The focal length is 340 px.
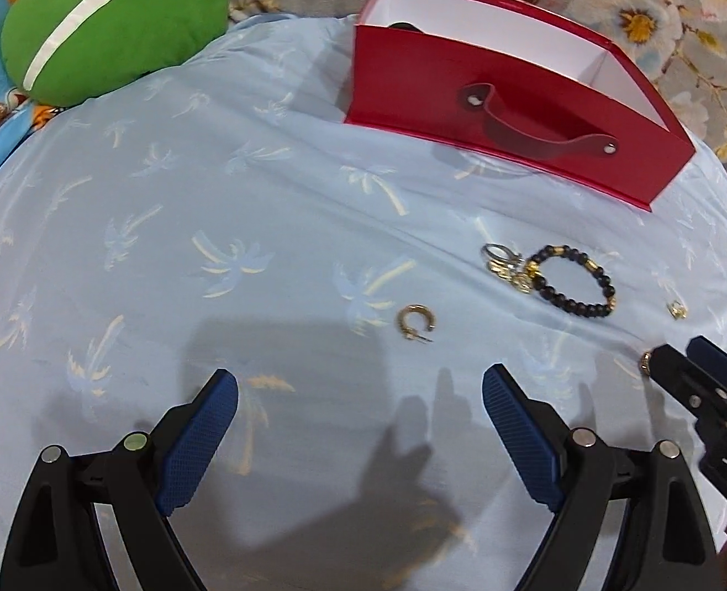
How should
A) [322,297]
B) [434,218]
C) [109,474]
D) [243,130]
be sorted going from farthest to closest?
[243,130] > [434,218] > [322,297] > [109,474]

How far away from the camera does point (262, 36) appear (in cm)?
30.9

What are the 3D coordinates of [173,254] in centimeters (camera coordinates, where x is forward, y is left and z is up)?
(17.3, 10.9, 2.2)

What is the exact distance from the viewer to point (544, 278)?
18.8 cm

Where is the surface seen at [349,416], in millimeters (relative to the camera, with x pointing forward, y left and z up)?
(140, 6, -52)

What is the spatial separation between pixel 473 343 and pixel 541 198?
14.5 cm

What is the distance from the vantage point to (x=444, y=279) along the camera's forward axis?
0.18 m

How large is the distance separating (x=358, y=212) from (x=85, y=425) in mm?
195

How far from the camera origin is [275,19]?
1.252 feet

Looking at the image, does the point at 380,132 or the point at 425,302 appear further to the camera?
the point at 380,132

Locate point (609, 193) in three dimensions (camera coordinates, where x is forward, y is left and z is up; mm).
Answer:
(252, -236, 93)

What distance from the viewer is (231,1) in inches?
14.23

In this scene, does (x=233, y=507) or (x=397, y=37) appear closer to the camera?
(x=233, y=507)

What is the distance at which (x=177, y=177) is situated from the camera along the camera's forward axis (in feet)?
0.67

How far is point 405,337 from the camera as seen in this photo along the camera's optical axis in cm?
16.2

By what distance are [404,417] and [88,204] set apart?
0.26 meters

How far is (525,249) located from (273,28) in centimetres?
37.3

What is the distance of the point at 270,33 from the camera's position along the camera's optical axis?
0.994ft

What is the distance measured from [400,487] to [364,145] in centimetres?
22.4

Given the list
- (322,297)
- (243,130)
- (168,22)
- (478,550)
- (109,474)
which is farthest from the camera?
(168,22)

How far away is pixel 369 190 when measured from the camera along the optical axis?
212 millimetres

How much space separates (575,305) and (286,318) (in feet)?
0.54
